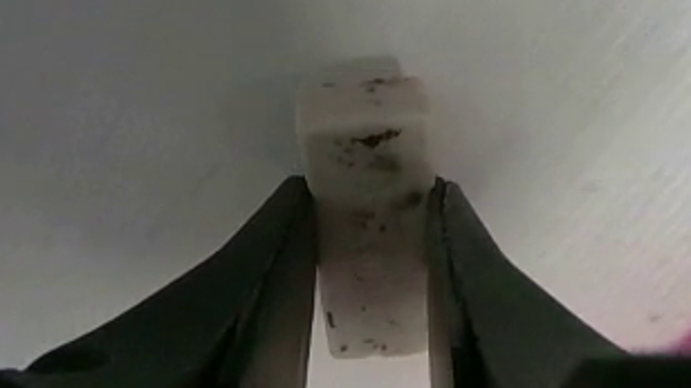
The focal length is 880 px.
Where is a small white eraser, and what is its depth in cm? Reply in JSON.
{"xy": [362, 117], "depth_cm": 13.6}
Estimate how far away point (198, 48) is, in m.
0.142
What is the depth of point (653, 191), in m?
0.169
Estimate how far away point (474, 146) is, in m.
0.158
